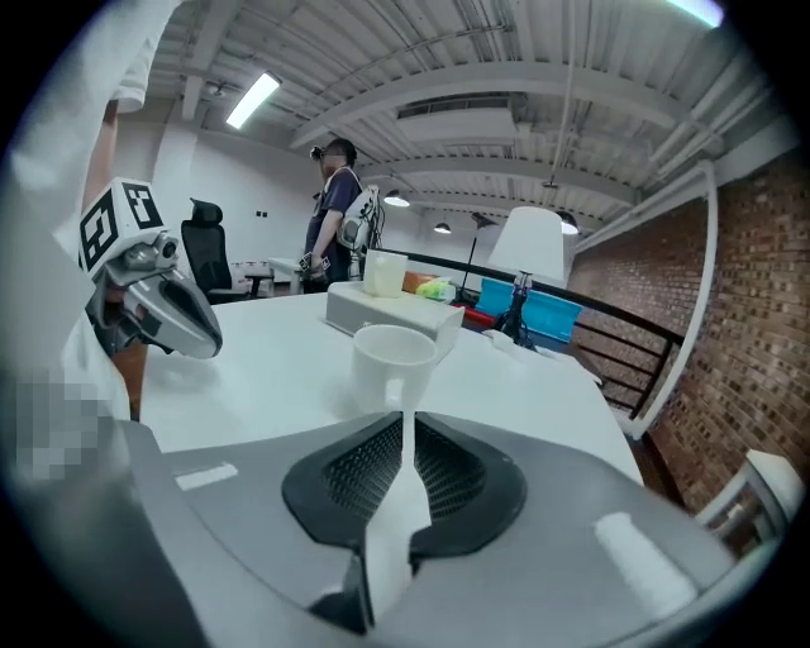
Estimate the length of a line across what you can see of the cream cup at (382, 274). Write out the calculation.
True span ~ 8.0 cm
Edge pixels: (364, 272), (404, 277)
Span in pixels = sqrt((404 - 364)**2 + (277 - 272)**2) = 40 px
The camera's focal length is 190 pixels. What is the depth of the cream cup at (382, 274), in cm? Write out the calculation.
Depth = focal length * true span / span in pixels = 190 * 8.0 / 40 = 38.0 cm
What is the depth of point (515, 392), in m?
0.261
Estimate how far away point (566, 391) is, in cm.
27.6
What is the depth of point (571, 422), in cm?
20.2
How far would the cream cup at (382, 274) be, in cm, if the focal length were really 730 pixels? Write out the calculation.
Depth = focal length * true span / span in pixels = 730 * 8.0 / 40 = 146.0 cm
